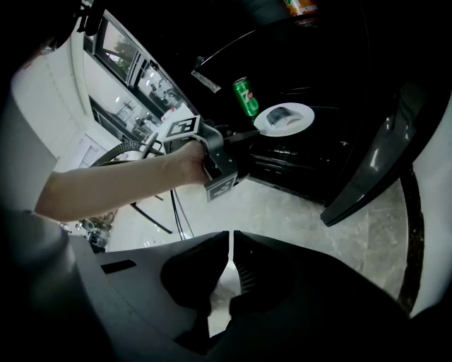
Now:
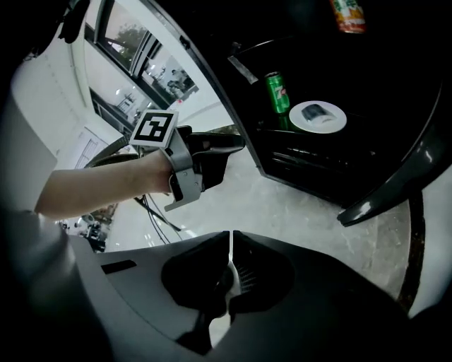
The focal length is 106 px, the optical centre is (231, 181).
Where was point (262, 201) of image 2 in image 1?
[244, 203]
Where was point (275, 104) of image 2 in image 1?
[246, 108]
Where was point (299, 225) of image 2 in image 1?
[279, 226]
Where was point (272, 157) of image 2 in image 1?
[251, 159]
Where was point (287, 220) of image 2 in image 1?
[268, 221]
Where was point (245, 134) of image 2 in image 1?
hidden
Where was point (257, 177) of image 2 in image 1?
hidden
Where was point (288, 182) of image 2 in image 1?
[267, 182]
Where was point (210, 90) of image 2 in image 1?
hidden
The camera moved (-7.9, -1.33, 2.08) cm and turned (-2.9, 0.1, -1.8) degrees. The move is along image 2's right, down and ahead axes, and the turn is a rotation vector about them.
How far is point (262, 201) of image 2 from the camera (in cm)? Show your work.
Same point in image 1: (244, 203)
Lens distortion: small
Without the rotation = (244, 203) rotated by (2.9, -0.1, 1.8) degrees = (243, 198)
Parallax in x = 243 - 262 = -19 px
Pixels from centre = 243 - 231 = 12 px
Depth = (focal length * move right - pixels from centre * move ahead) / parallax = (106 * (-7.9) - 12 * 2.08) / (-19) = (-837.4 - 24.96) / (-19) = -862.36 / (-19) = 45.4 cm
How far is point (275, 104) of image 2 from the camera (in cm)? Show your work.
Same point in image 1: (246, 108)
Lens distortion: too large to triangulate
Depth ~ 25.7 cm
